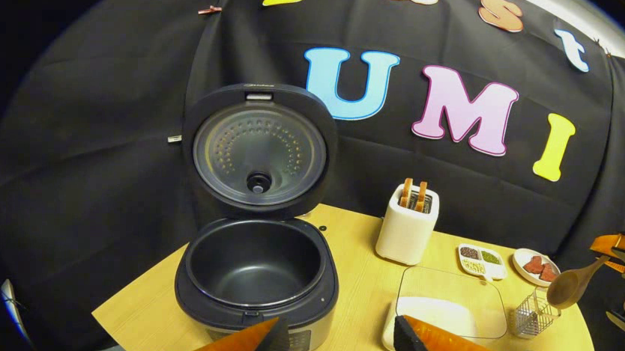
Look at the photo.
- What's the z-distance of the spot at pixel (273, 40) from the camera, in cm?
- Maybe 83.7 centimeters.
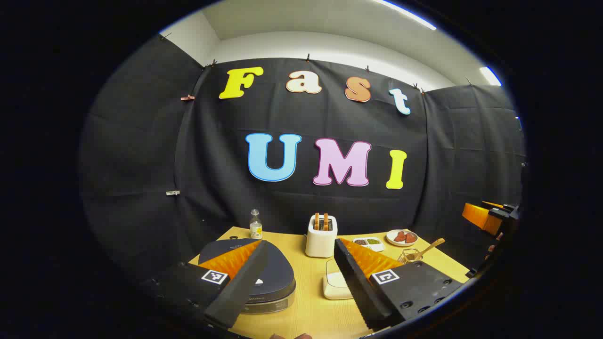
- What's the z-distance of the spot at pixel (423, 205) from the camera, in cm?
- Maybe 85.9 centimeters.
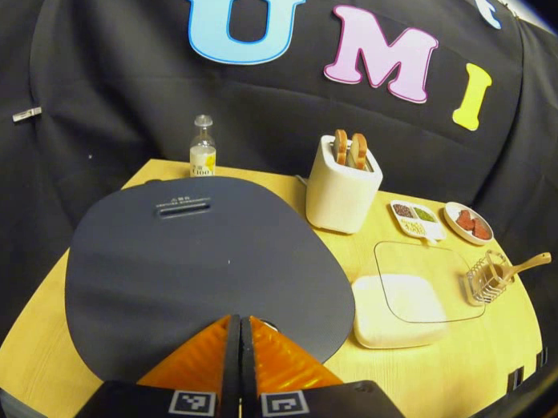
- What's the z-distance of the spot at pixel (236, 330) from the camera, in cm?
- Maybe 12.4 centimeters.
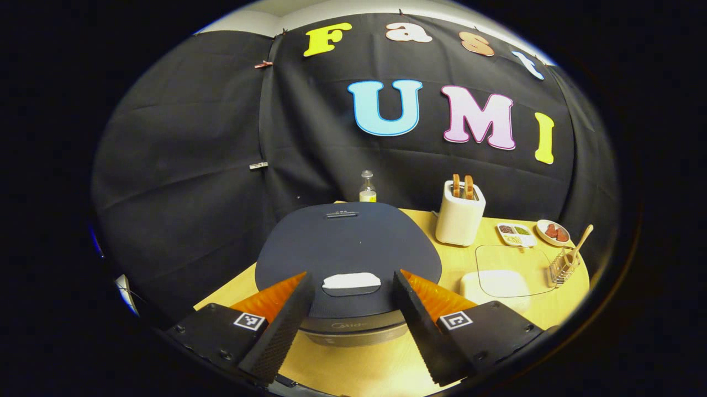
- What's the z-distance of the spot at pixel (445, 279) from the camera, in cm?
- Maybe 33.8 centimeters.
